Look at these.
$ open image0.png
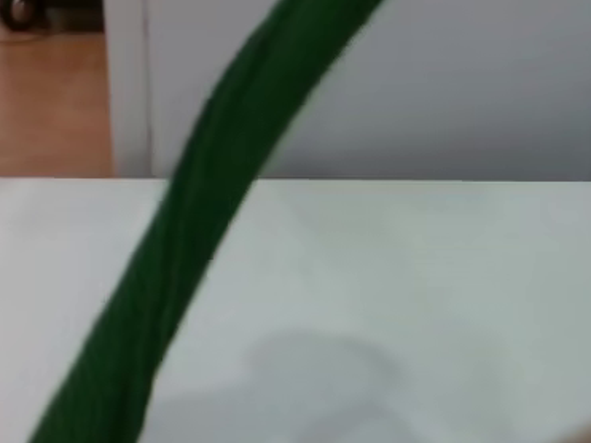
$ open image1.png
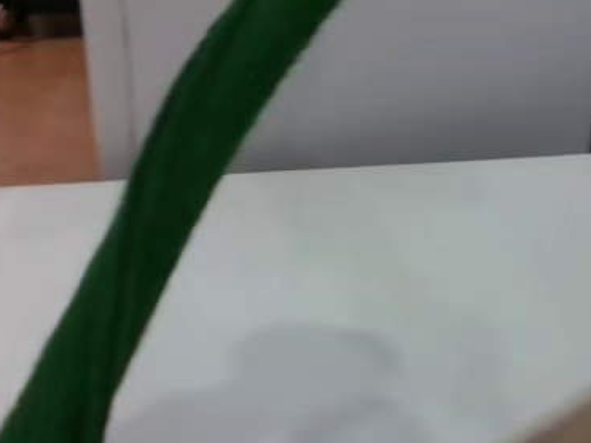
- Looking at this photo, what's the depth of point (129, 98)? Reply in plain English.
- The depth at point (129, 98) is 27.4 inches.
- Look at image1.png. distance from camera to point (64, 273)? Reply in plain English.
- Relative to the camera, point (64, 273) sits at a depth of 22.9 inches.
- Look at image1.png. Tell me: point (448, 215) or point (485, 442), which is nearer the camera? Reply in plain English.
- Between point (448, 215) and point (485, 442), the one more in the foreground is point (485, 442).
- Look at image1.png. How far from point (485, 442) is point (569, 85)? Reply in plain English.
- From point (569, 85) to point (485, 442) it is 15.7 inches.
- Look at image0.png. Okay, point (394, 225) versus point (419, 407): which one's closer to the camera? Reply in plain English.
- In the comparison between point (394, 225) and point (419, 407), the closer to the camera is point (419, 407).
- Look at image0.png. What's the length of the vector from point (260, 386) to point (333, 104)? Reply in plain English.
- The distance separating point (260, 386) and point (333, 104) is roughly 12.1 inches.
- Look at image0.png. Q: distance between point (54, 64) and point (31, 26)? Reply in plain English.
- Taking depth into account, point (54, 64) and point (31, 26) are 11.8 inches apart.
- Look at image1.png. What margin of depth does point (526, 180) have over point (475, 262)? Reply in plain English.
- The depth of point (526, 180) exceeds that of point (475, 262) by 4.1 inches.
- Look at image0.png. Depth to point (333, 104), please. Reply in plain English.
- Measured from the camera, point (333, 104) is 28.7 inches away.
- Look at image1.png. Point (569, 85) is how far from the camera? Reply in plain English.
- The estimated depth of point (569, 85) from the camera is 29.3 inches.
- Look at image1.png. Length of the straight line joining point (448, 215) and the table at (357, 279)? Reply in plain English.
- The table at (357, 279) lies at a distance from point (448, 215) of about 4.1 inches.
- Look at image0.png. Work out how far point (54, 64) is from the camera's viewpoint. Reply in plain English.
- Point (54, 64) appears at a camera distance of 104.5 inches.
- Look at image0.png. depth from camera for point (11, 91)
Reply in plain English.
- Point (11, 91) has a depth from the camera of 96.2 inches.
